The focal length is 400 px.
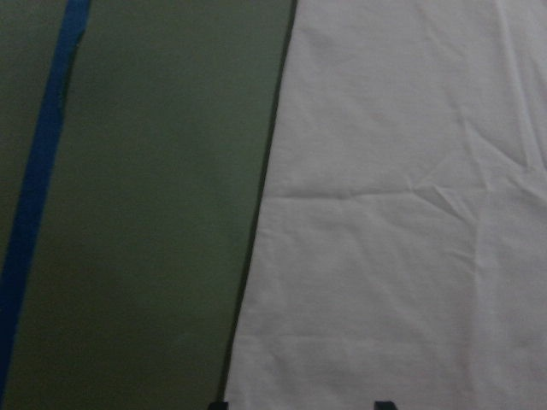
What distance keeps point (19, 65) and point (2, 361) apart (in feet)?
0.409

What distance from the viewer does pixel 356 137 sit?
19.0 centimetres

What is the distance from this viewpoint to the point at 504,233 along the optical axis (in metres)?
0.193

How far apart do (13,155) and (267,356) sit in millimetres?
138

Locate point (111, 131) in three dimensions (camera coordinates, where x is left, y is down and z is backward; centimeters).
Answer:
(7.1, -3.4, -17.5)

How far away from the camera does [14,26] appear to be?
0.572 feet

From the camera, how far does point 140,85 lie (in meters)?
0.180

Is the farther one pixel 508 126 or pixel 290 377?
pixel 508 126

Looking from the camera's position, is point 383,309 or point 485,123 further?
point 485,123

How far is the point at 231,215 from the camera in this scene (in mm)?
177

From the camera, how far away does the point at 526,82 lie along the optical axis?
0.206 meters

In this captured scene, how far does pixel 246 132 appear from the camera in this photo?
0.606 feet

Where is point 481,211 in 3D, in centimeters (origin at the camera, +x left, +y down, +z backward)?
(-10.1, 0.2, -19.4)

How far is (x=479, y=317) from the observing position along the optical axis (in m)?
0.186

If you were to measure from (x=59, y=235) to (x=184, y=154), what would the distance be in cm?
6.2

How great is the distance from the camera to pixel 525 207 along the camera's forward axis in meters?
0.195

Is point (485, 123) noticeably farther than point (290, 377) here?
Yes

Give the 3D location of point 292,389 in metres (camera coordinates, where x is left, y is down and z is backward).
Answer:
(-0.008, 0.077, -0.167)

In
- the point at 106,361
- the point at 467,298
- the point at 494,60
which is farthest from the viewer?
the point at 494,60

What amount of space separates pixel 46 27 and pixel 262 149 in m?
0.110

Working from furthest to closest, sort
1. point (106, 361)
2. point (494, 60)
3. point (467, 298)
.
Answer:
point (494, 60)
point (467, 298)
point (106, 361)

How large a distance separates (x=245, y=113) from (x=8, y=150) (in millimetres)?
103
